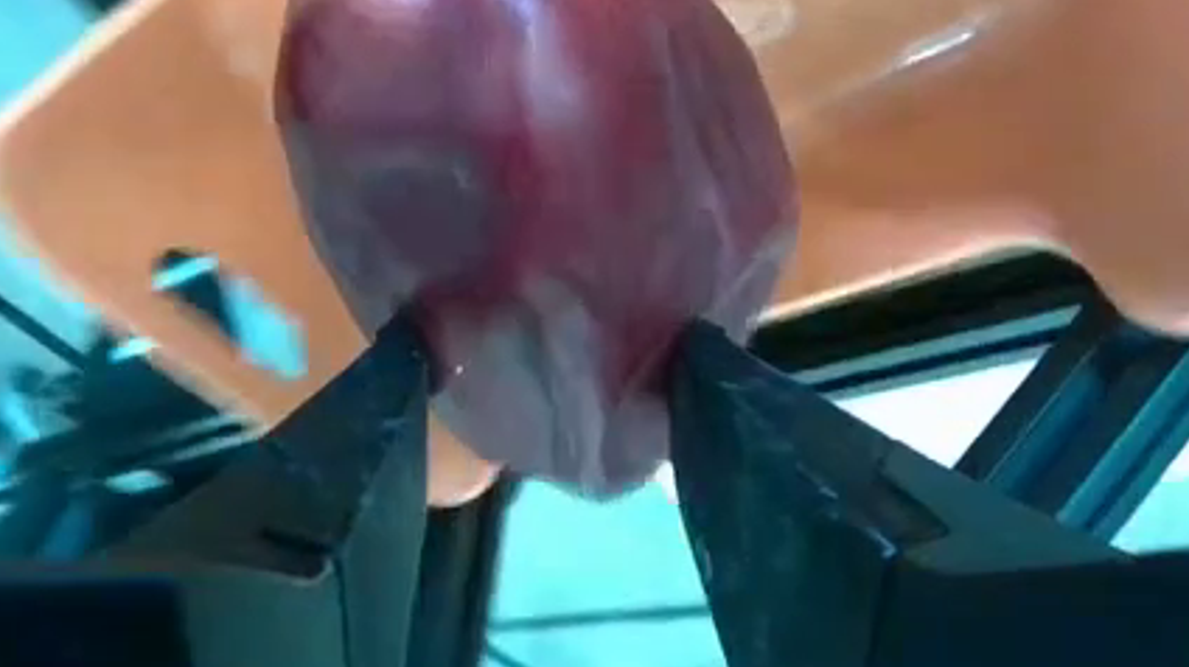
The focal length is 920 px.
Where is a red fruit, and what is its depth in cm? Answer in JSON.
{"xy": [531, 141], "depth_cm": 9.2}
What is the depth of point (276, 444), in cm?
7.5
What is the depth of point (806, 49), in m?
0.208
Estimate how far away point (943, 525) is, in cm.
6.3
